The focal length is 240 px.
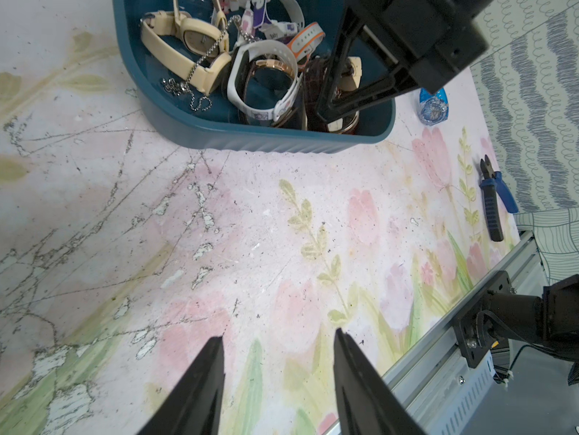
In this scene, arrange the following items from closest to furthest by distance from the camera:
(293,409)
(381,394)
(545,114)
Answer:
1. (381,394)
2. (293,409)
3. (545,114)

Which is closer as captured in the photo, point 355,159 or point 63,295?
point 63,295

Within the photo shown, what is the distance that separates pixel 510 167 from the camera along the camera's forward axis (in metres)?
0.592

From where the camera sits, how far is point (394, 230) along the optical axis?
33.2 cm

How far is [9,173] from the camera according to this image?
14.3cm

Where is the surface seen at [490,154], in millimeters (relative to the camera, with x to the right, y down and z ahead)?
(426, -125, 532)

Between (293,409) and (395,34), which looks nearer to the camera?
(395,34)

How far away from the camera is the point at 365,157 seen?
1.058 ft

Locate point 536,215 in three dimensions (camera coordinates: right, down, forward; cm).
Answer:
(56.1, -0.4, 57.8)

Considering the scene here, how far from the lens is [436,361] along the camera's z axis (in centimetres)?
33.7

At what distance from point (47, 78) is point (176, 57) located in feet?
0.285

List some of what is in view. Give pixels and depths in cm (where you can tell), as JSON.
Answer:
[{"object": "storage box", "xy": [275, 141]}, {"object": "blue watch", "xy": [433, 105], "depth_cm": 38.2}]

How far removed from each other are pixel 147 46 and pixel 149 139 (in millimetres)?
63

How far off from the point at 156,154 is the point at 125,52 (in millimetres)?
74

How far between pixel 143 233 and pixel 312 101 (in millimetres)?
183

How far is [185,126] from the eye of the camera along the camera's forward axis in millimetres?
146

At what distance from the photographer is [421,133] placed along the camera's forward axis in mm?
403

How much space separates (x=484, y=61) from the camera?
22.82 inches
